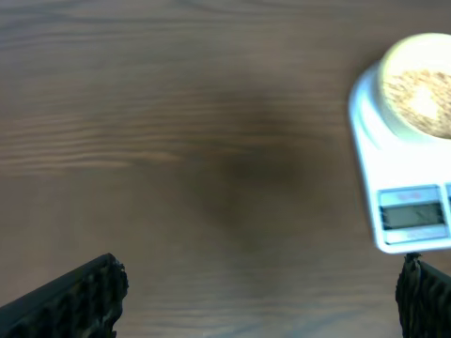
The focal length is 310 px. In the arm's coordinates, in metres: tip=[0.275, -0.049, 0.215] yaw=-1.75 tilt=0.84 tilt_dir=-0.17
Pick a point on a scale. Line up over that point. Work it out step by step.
Scale: at (442, 192)
Where the gripper would land: (266, 287)
Error right in the picture ≈ 0.179 m
Error up in the picture ≈ 0.091 m
Picture right, in the arm's axes = (cos(yaw), sin(yaw)) = (cos(-1.75), sin(-1.75)) = (-0.178, -0.984)
Picture up, in the arm's axes = (-sin(yaw), cos(yaw)) = (0.984, -0.178)
Move = error right × picture right + error up × picture up = 0.179 × (-0.178, -0.984) + 0.091 × (0.984, -0.178) = (0.058, -0.192) m
Target = tip + move = (0.275, -0.049) + (0.058, -0.192) = (0.333, -0.241) m
Distance to move = √(0.058² + (-0.192)²) = 0.201 m
Lined up already (within 0.02 m)? 0.201 ≥ 0.02, so no
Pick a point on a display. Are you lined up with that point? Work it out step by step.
Display: at (418, 215)
Where the gripper would land: (266, 287)
Error right in the picture ≈ 0.152 m
Error up in the picture ≈ 0.068 m
Picture right, in the arm's axes = (cos(yaw), sin(yaw)) = (cos(-1.75), sin(-1.75)) = (-0.178, -0.984)
Picture up, in the arm's axes = (-sin(yaw), cos(yaw)) = (0.984, -0.178)
Move = error right × picture right + error up × picture up = 0.152 × (-0.178, -0.984) + 0.068 × (0.984, -0.178) = (0.040, -0.162) m
Target = tip + move = (0.275, -0.049) + (0.040, -0.162) = (0.315, -0.211) m
Distance to move = √(0.040² + (-0.162)²) = 0.167 m
Lined up (within 0.02 m)? 0.167 ≥ 0.02, so no
